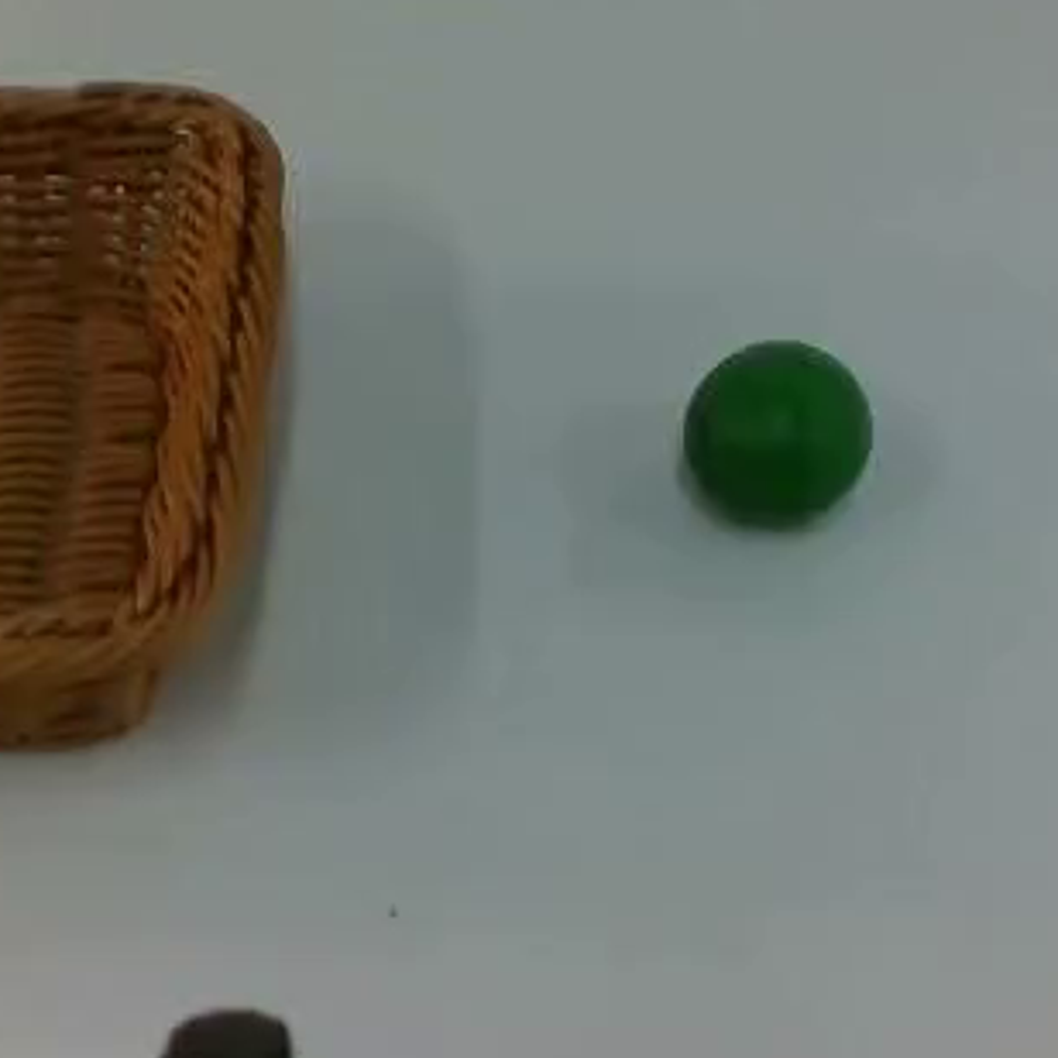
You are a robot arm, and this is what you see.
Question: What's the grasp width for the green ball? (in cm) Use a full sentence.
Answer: Width-wise, the green ball comes in at 4.3 centimetres.

